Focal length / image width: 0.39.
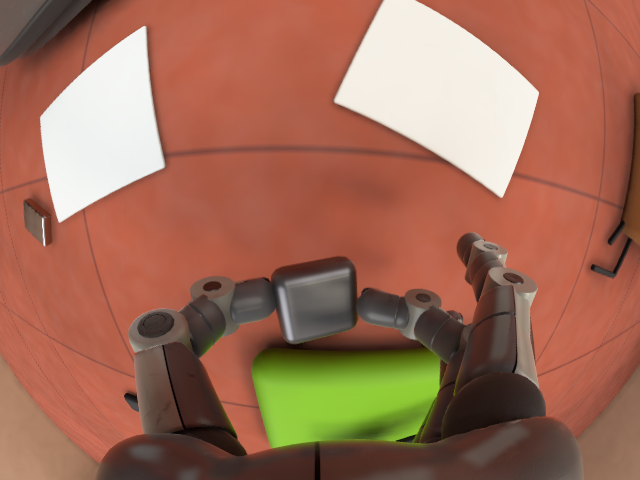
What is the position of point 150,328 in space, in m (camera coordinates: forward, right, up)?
(0.082, -0.070, -0.036)

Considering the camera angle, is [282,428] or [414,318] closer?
[414,318]

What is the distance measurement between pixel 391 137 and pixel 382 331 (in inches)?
7.52

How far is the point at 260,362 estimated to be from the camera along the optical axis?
223 millimetres

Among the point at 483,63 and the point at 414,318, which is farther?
the point at 483,63

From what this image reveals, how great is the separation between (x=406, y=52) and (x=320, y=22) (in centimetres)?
7.5

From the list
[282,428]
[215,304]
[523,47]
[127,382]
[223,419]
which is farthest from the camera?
[127,382]

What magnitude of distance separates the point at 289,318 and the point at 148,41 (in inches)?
11.11

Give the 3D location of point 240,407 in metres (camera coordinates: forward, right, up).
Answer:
(0.306, -0.120, -0.252)

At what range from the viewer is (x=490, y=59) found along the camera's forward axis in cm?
14.9

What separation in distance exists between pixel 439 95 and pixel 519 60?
0.122 meters

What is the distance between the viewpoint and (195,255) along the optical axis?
0.222 meters

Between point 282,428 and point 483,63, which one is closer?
point 483,63

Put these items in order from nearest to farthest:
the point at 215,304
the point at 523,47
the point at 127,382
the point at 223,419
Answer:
1. the point at 223,419
2. the point at 215,304
3. the point at 523,47
4. the point at 127,382

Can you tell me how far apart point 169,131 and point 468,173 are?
0.268 metres

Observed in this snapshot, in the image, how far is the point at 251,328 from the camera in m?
0.249

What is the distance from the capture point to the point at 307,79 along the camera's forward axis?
0.170 m

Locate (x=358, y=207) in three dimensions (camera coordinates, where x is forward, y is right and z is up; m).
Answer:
(0.205, 0.032, 0.027)

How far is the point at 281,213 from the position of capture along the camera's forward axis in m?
0.208

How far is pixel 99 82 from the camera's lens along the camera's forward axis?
153mm

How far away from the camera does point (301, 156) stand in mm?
192

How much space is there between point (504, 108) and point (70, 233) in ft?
1.702

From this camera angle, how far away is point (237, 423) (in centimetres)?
32.6
